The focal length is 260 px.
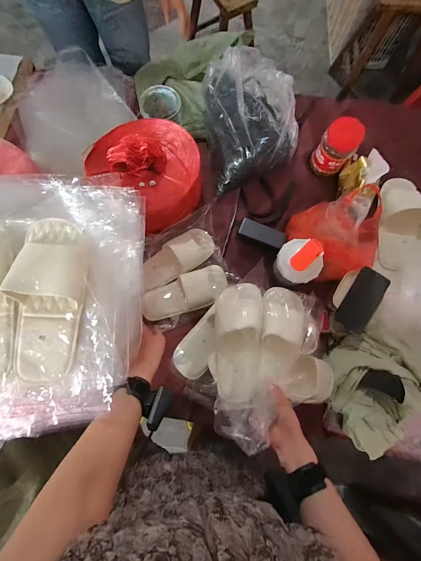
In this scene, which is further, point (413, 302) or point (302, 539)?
point (413, 302)

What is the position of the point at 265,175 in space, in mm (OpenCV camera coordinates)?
(161, -308, 767)

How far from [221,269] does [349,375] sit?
0.420 m

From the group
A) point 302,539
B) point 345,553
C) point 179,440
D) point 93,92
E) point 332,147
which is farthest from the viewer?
point 179,440

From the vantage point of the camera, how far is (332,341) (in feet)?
2.373

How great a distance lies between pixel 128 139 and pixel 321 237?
1.755 feet

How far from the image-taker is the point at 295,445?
0.466 meters

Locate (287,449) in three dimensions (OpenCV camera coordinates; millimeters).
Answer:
(137, 302, 463)

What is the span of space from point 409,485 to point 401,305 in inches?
49.68

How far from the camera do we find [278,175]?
79.0 centimetres

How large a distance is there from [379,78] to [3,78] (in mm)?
2306

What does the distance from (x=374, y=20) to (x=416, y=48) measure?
0.584 meters

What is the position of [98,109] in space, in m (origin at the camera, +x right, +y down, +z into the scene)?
(-0.364, -0.554, 0.845)

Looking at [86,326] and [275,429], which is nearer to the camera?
[86,326]

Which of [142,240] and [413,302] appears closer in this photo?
[142,240]

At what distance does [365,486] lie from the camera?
4.556 ft

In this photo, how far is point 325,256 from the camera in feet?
2.348

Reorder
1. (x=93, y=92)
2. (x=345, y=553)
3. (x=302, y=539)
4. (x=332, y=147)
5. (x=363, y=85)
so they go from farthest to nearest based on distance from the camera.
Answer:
(x=363, y=85), (x=93, y=92), (x=332, y=147), (x=345, y=553), (x=302, y=539)

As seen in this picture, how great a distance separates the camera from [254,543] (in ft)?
0.899

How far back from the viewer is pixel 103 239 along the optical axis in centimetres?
47.2

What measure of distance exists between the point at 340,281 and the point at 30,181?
738 millimetres

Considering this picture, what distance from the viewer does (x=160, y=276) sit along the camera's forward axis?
2.428 feet

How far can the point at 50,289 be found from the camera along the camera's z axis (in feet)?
1.408
